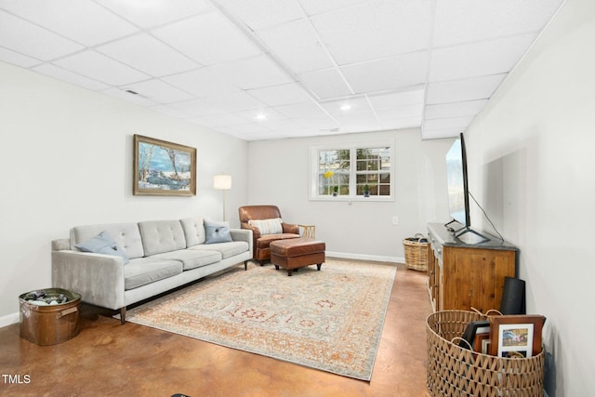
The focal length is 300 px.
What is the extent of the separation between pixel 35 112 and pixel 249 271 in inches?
126

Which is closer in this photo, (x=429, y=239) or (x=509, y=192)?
(x=509, y=192)

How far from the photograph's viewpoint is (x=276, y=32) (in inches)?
83.8

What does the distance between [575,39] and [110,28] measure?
2875 mm

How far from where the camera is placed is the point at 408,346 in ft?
7.76

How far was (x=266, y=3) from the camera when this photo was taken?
5.95 ft

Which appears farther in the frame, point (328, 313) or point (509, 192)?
point (328, 313)

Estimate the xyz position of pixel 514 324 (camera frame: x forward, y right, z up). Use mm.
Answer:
(1583, 1162, -672)

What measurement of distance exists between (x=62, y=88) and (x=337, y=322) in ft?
12.2

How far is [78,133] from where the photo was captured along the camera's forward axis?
332cm

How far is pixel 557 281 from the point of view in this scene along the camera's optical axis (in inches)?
62.8

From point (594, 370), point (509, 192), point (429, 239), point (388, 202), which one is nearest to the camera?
point (594, 370)

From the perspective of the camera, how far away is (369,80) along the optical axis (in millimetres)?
3045

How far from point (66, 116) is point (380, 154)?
4.77m

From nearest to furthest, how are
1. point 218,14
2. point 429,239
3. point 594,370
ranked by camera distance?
1. point 594,370
2. point 218,14
3. point 429,239

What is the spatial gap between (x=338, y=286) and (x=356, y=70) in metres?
2.58

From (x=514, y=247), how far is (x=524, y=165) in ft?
1.96

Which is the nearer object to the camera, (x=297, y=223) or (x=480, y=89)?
(x=480, y=89)

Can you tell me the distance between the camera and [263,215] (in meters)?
5.74

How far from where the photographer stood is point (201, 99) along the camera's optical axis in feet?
12.3

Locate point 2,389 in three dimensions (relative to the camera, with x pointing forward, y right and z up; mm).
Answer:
(1804, -1801, -1163)

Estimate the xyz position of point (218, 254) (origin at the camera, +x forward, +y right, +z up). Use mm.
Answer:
(3979, -1069, -751)

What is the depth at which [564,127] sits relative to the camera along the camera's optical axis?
5.10 ft
